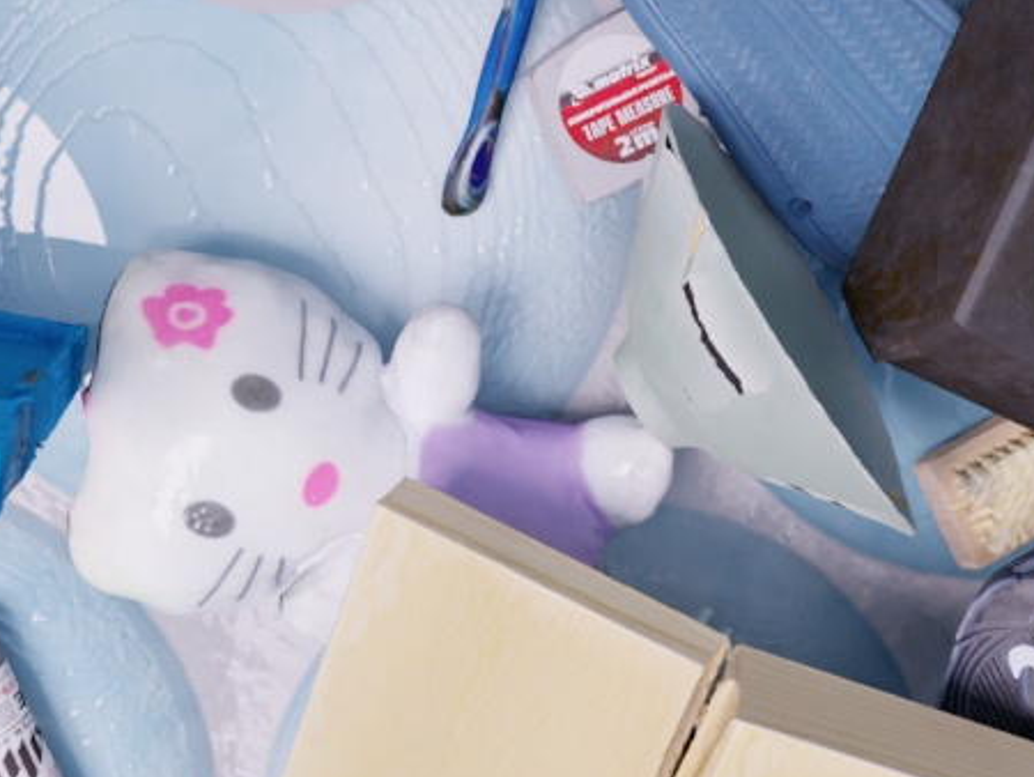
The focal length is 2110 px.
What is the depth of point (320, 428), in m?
0.72
